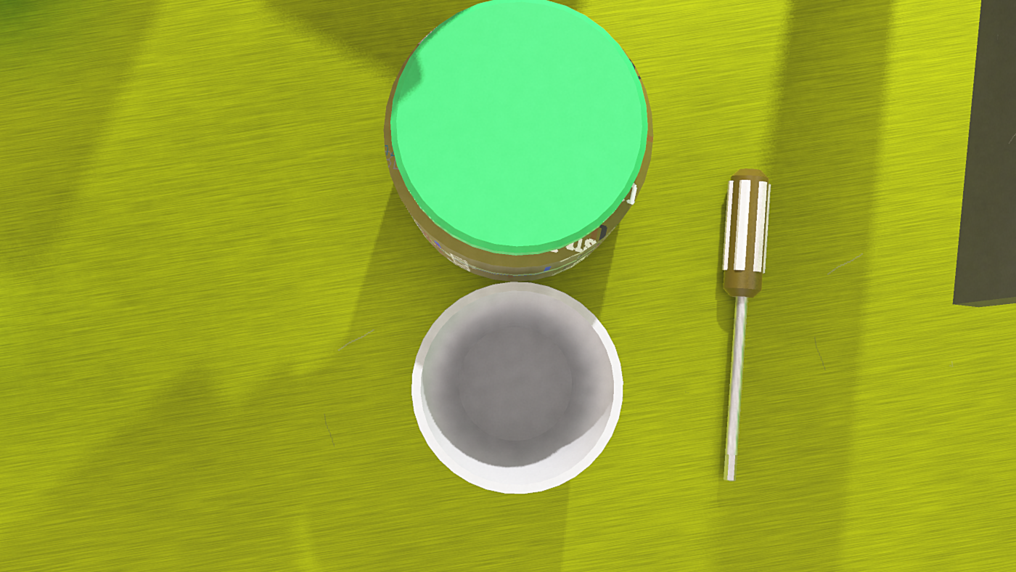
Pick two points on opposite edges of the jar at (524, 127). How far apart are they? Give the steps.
True size ≈ 8.8 cm
Opposite edges: (421, 231), (613, 39)
Apparent size = √((613 − 421)² + (231 − 39)²) = 272 px
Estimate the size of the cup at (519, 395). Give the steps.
True size ≈ 7.1 cm
Opposite edges: (483, 287), (550, 487)
Apparent size = √((550 − 483)² + (487 − 287)²) = 211 px
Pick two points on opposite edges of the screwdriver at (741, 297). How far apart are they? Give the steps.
True size ≈ 12.0 cm
Opposite edges: (729, 480), (750, 168)
Apparent size = √((750 − 729)² + (480 − 168)²) = 313 px
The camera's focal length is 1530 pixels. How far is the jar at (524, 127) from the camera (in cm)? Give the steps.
Distance = focal length × true size / apparent size = 1530 × 8.8 / 272 = 49.5 cm
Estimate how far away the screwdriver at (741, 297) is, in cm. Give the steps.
Distance = focal length × true size / apparent size = 1530 × 12.0 / 313 = 58.7 cm
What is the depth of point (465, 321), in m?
0.548
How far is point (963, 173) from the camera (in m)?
0.607
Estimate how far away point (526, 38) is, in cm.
49.0
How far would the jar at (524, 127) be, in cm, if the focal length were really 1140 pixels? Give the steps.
Distance = focal length × true size / apparent size = 1140 × 8.8 / 272 = 36.9 cm
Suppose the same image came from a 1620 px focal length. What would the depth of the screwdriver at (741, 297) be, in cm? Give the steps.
Distance = focal length × true size / apparent size = 1620 × 12.0 / 313 = 62.1 cm
